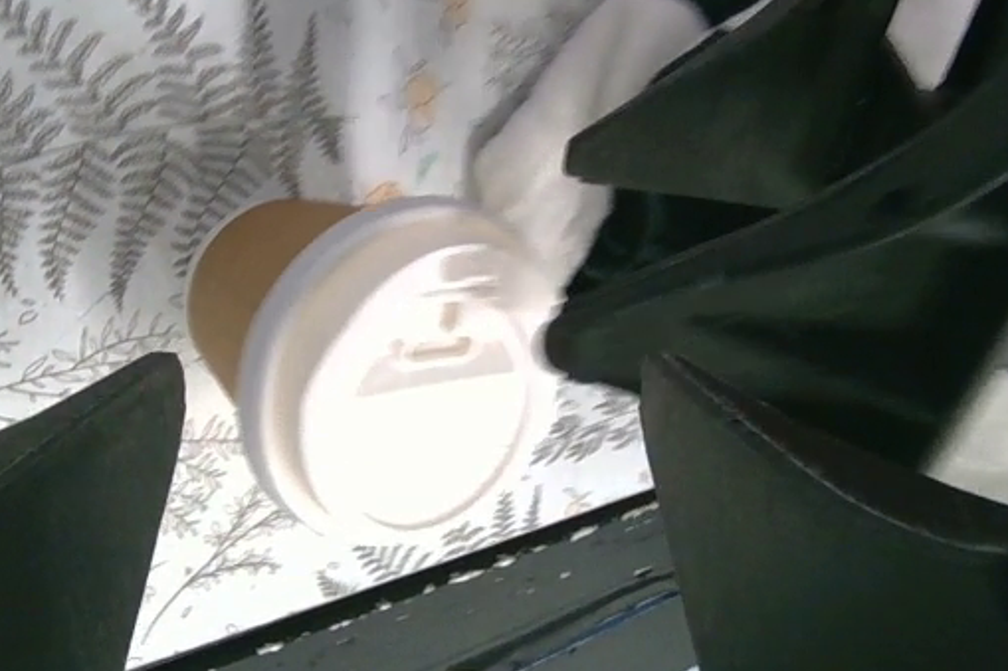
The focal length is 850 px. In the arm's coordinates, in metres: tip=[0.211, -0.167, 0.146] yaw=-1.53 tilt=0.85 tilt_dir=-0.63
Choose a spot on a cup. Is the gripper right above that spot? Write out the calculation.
Cup: at (369, 311)
Spot straight below the gripper: (288, 292)
Gap right in the image ≈ 0.015 m
Gap up in the image ≈ -0.005 m
Image right, in the arm's axes = (cos(yaw), sin(yaw)) = (cos(-1.53), sin(-1.53)) = (0.041, -0.999)
Image up, in the arm's axes = (-sin(yaw), cos(yaw)) = (0.999, 0.041)
Move = gap right · image right + gap up · image up = 0.015 · (0.041, -0.999) + (-0.005) · (0.999, 0.041) = (-0.004, -0.015) m
New position = tip + move = (0.211, -0.167) + (-0.004, -0.015) = (0.207, -0.182) m
Length of the move = √((-0.004)² + (-0.015)²) = 0.016 m
Lined up (within 0.02 m)? 0.016 < 0.02, so yes
